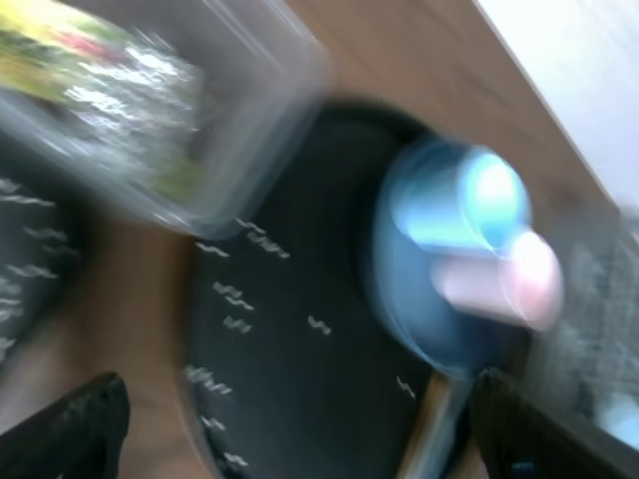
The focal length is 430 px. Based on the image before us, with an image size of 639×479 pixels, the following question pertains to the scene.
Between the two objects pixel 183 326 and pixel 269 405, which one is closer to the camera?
pixel 183 326

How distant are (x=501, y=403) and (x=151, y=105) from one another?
0.254 meters

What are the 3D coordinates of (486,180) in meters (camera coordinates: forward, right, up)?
(0.347, 0.132, 0.047)

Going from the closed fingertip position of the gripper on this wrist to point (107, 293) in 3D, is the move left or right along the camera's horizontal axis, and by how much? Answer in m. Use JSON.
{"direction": "left", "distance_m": 0.123}

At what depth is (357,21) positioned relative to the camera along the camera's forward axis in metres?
0.395

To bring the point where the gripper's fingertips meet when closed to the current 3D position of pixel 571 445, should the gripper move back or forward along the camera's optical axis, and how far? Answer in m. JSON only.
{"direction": "back", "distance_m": 0.031}

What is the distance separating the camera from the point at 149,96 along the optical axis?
0.859 ft

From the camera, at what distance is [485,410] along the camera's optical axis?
0.091m

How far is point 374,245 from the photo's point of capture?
1.248 feet

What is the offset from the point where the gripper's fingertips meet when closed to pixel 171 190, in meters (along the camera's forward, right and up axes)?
(0.166, -0.086, 0.064)

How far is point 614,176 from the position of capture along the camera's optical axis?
2.187ft

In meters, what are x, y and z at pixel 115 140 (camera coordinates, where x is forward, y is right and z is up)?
(0.248, -0.120, 0.058)

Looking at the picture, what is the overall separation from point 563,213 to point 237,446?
1.711 feet

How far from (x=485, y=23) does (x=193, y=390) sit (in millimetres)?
513

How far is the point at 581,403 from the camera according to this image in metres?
0.440

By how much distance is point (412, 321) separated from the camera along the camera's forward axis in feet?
1.301

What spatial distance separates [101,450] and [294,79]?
237mm

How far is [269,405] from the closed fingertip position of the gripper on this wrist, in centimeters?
23.6

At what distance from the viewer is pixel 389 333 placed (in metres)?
0.388

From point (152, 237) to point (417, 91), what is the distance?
11.85 inches

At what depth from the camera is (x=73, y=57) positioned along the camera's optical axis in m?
0.238

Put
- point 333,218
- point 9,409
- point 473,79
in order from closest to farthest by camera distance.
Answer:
point 9,409 → point 333,218 → point 473,79

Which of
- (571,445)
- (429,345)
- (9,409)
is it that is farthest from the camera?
(429,345)

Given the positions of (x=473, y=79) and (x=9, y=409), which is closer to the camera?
(x=9, y=409)

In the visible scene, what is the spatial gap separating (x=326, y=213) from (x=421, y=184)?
3.36 inches

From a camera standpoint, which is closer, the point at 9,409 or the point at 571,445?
the point at 571,445

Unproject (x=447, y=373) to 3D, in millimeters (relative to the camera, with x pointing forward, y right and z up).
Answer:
(415, 122, -127)
